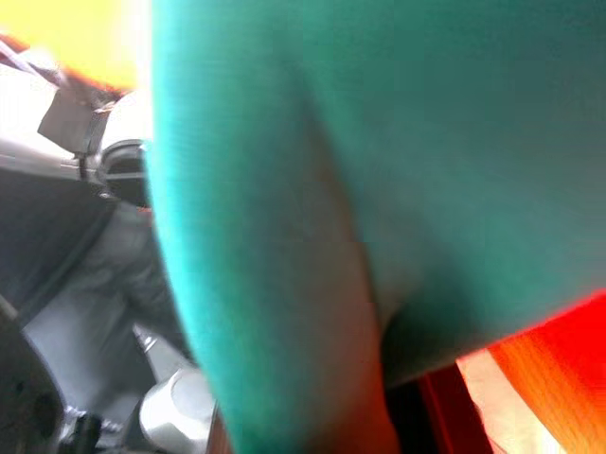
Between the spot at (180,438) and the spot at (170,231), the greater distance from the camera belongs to the spot at (180,438).
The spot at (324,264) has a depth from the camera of 2.2 in.
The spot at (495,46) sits 2.1 in from the camera.
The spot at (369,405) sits 2.3 in from the camera.
